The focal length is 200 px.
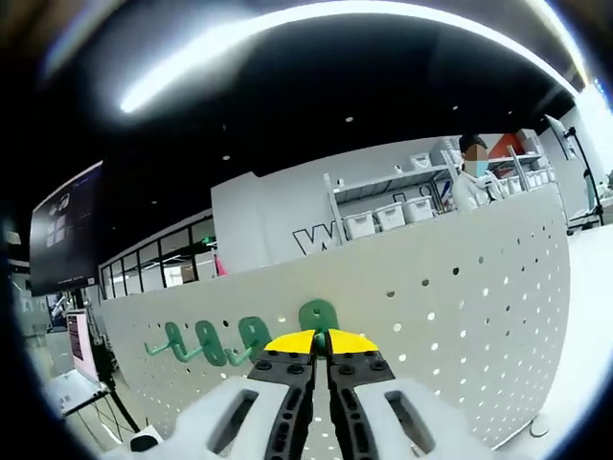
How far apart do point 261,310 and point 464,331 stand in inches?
6.08

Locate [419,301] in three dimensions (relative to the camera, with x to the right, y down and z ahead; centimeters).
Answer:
(6.8, 4.5, 12.0)

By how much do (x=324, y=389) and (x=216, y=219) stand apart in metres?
3.050

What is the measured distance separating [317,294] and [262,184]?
2.955 m

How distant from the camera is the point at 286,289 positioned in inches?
5.30

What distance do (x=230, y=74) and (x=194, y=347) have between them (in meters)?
2.143

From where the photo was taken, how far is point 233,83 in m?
1.432

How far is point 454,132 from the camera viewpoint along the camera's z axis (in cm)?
247.7

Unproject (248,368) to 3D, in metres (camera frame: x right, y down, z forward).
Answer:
(-0.058, 0.110, 0.133)

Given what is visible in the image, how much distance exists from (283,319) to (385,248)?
86 millimetres

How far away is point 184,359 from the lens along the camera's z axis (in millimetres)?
142

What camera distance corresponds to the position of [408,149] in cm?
266.9

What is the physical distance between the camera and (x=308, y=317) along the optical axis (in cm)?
13.0

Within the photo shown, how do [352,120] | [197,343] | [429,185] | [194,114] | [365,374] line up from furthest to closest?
1. [429,185]
2. [352,120]
3. [194,114]
4. [197,343]
5. [365,374]

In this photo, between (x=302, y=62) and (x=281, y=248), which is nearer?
(x=302, y=62)

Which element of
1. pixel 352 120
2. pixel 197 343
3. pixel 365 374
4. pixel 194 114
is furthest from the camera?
pixel 352 120

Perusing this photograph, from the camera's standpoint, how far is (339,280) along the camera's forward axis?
0.427ft

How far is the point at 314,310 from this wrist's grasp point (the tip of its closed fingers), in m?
0.015

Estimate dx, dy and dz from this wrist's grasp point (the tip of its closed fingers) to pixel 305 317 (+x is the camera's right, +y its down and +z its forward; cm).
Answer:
(-2.1, 0.1, 0.3)

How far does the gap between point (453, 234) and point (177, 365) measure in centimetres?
28.7

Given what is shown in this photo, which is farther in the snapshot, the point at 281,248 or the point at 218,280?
the point at 281,248

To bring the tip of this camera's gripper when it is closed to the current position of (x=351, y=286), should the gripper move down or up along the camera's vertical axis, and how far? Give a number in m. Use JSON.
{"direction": "up", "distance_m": 0.022}

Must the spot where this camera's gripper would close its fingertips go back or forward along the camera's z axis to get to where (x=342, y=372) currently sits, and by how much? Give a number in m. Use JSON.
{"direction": "back", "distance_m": 0.063}

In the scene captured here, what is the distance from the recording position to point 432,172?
86.82 inches

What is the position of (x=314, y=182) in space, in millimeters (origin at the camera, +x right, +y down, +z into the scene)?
(-55, -744, 2787)

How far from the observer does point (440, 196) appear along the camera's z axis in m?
2.585

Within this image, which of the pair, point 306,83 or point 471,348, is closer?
point 471,348
